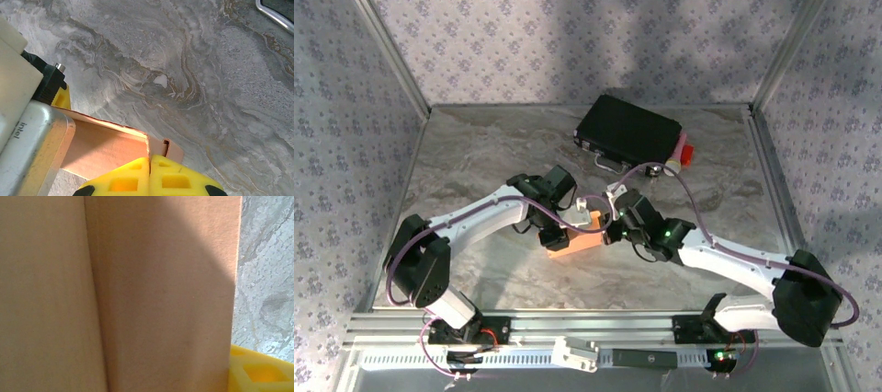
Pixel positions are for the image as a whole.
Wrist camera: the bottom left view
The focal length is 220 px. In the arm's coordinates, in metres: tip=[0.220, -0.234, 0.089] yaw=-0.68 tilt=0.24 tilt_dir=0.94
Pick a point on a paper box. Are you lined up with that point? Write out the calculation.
Paper box: at (165, 306)
Where the gripper would land: (165, 354)
Gap right in the image ≈ 0.000 m
Gap up in the image ≈ 0.033 m
Image right, in the arm's axes = (cos(yaw), sin(yaw)) = (cos(-0.68), sin(-0.68)) = (0.778, -0.629)
Image up, in the arm's axes = (-sin(yaw), cos(yaw)) = (0.629, 0.778)
Move = gap right * image right + gap up * image up = 0.000 * (0.778, -0.629) + 0.033 * (0.629, 0.778) = (0.021, 0.026) m
Target = tip + move = (0.220, -0.234) + (0.021, 0.026) = (0.241, -0.208) m
Distance to move = sqrt(0.021^2 + 0.026^2) = 0.033 m
Lined up (within 0.02 m)? 0.033 >= 0.02, so no
